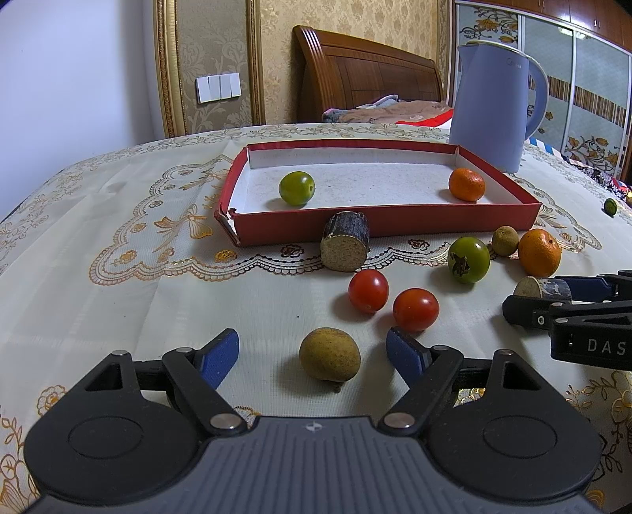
Input: How about the brownish longan, does it exceed 6.4 cm across? True or false?
Output: false
Input: how far the embroidered cloth at (x=119, y=301) from the brownish longan at (x=329, y=355)
Output: about 16.3 cm
